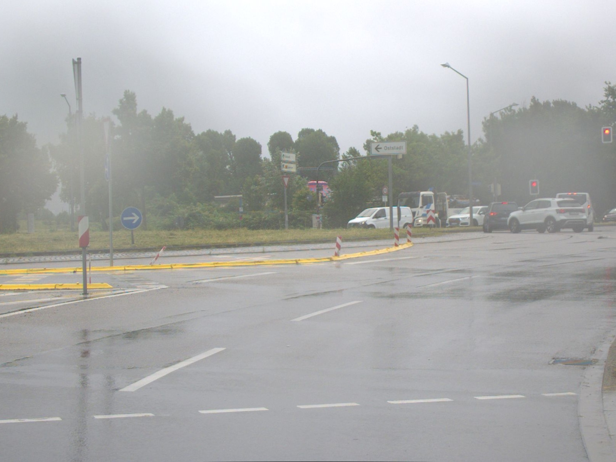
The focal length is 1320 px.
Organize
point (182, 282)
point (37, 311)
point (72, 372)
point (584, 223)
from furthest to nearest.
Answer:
point (584, 223) → point (182, 282) → point (72, 372) → point (37, 311)

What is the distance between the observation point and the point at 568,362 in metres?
12.7

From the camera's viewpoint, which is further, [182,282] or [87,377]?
[182,282]

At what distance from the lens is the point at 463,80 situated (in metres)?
45.5

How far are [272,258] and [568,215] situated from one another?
2964cm

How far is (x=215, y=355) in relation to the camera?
42.2 ft

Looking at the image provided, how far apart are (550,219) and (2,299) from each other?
137 ft

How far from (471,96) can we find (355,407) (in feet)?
119

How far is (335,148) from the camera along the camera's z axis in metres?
45.7

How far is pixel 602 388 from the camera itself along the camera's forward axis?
10.8m

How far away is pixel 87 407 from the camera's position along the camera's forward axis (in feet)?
67.9

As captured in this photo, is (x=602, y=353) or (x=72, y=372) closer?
(x=602, y=353)

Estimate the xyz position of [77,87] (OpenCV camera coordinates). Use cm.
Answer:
(-362, -224, 2075)

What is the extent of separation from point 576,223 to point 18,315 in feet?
144

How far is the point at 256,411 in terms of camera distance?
31.3 feet

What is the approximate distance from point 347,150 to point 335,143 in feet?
1.60

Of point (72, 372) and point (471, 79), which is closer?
point (72, 372)

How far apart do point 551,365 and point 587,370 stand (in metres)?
0.45

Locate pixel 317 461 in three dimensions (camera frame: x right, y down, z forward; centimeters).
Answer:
(6, 134, 773)

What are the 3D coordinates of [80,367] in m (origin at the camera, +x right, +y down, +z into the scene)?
(-3.59, 2.14, 20.85)

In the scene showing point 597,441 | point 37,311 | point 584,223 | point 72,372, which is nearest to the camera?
point 597,441

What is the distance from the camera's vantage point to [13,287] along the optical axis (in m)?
21.9

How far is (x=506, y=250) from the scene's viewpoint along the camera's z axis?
110ft
